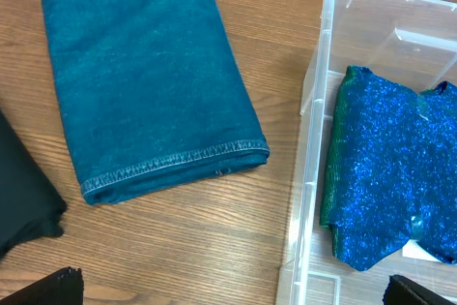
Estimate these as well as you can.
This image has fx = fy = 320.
Operator: What is the forward (approach-axis) distance from the jaw tips to the blue cloth @ [163, 132]?
A: 12 cm B: 6 cm C: 26 cm D: 3 cm
Robot: C
Operator: What left-right and up-down translation of the end effector aligns it with the container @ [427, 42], leaving depth alone?
A: 23 cm left, 5 cm up B: 23 cm right, 5 cm down C: 23 cm right, 5 cm up D: 23 cm left, 5 cm down
Robot: C
Operator: Does the direction the gripper faces take it within 3.9 cm of the blue cloth @ [163, 132]?
A: Yes B: No
Robot: B
Operator: What distance along the pointing axis separates the jaws from the container?
A: 10 cm B: 18 cm C: 33 cm D: 5 cm
Robot: C
